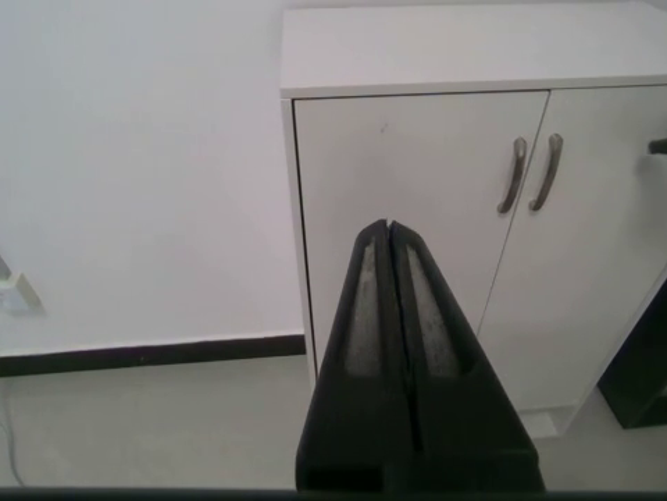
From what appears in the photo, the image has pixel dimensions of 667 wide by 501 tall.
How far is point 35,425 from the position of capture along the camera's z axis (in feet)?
3.18

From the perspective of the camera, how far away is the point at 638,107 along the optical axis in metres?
0.43

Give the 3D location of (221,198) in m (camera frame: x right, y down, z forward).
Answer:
(-0.189, -0.088, 0.782)

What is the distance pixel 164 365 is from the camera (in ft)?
3.44

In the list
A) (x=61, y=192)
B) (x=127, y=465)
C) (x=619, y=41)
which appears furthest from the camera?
(x=127, y=465)

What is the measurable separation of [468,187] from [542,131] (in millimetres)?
88

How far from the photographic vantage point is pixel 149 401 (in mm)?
996

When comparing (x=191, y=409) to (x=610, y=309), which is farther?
(x=191, y=409)

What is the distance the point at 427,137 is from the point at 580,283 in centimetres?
33.2

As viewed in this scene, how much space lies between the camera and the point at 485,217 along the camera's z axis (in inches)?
19.93

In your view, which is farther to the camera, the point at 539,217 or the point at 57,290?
the point at 57,290

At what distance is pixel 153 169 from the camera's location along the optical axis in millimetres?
739

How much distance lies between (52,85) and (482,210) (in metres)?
0.60

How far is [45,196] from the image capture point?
75.9 cm

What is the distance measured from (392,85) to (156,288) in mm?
690

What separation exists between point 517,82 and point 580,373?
562 mm

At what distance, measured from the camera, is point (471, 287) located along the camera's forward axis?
1.915 ft

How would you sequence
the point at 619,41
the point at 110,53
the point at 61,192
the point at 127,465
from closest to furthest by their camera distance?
the point at 619,41, the point at 110,53, the point at 61,192, the point at 127,465

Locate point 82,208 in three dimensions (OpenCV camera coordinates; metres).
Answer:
(-0.419, -0.071, 0.777)

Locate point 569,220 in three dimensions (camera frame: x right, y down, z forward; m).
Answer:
(0.275, -0.035, 0.522)

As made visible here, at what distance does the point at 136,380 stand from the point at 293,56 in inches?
33.69

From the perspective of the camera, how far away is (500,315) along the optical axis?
629mm

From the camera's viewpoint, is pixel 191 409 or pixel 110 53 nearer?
pixel 110 53
